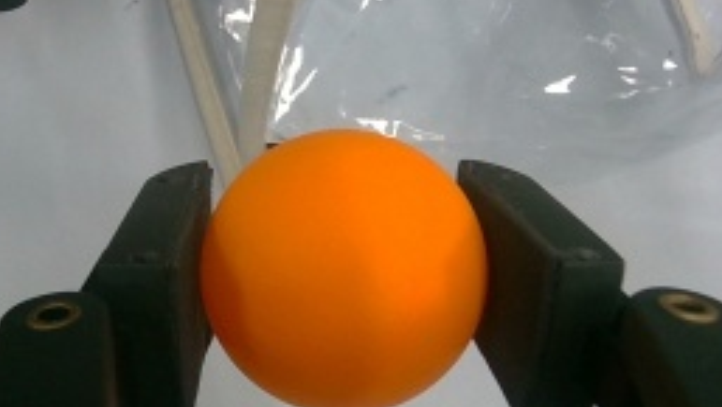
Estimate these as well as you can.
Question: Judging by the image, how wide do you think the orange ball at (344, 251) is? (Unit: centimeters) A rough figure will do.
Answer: 4 cm

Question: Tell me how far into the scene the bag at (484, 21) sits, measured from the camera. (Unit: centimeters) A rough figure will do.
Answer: 30 cm

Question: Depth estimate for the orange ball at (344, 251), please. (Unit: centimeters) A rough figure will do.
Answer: 8 cm

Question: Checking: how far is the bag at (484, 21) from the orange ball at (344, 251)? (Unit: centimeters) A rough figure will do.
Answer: 26 cm

